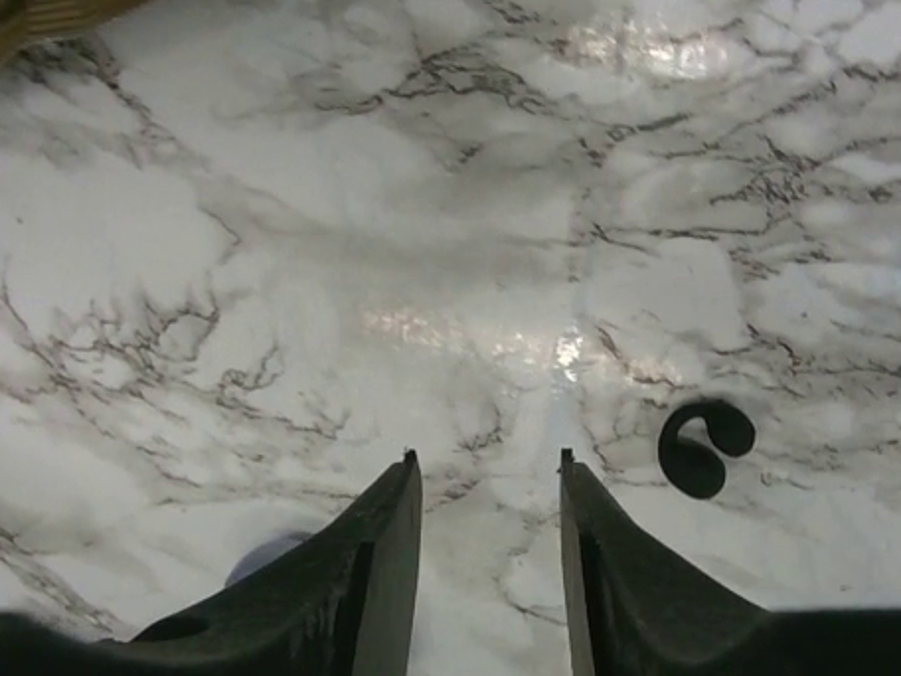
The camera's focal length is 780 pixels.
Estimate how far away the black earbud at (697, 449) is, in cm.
21.7
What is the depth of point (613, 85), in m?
0.19
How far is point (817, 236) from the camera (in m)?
0.19
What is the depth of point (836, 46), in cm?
17.4
